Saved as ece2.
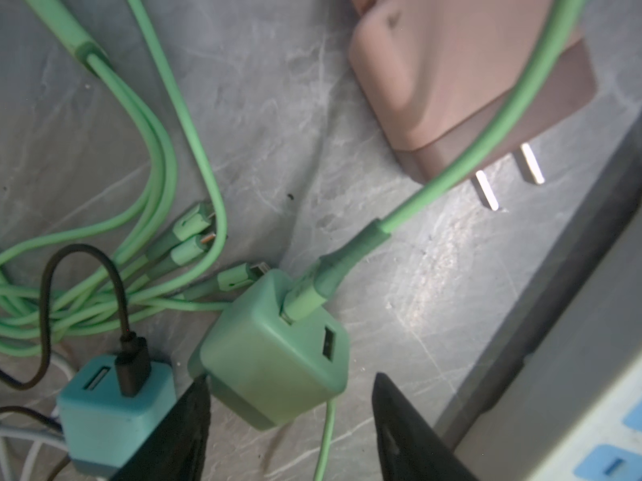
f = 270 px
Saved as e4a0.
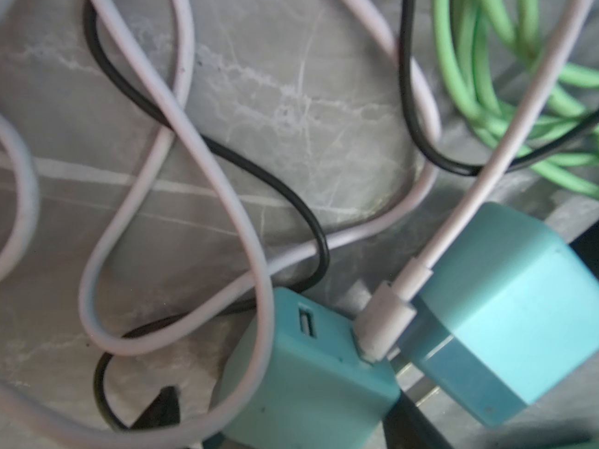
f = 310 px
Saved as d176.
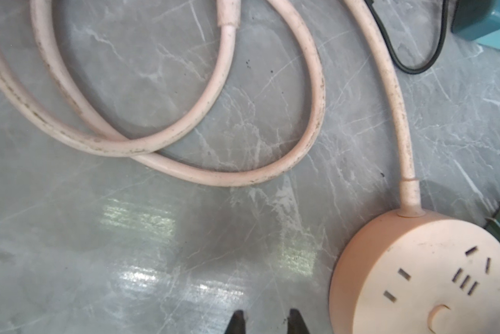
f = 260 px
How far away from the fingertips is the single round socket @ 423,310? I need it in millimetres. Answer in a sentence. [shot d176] It's 91 millimetres.
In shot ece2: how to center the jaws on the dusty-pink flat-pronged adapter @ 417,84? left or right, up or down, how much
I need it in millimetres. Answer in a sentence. Move 31 millimetres to the right and 89 millimetres up to align with the dusty-pink flat-pronged adapter @ 417,84.
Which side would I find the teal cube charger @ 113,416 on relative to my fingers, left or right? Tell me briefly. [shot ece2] Confirmed: left.
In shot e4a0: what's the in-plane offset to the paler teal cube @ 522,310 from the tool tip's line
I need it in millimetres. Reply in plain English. 59 millimetres to the right and 37 millimetres up to line up with the paler teal cube @ 522,310.
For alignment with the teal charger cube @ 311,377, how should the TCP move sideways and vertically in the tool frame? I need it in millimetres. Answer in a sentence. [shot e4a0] Adjust 8 millimetres to the right and 23 millimetres up.
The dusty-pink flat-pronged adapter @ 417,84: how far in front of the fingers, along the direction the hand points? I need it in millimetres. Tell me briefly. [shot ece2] 11 millimetres in the pointing direction.
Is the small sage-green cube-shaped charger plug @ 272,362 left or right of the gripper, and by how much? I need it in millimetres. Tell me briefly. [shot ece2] Close to 6 millimetres to the left.
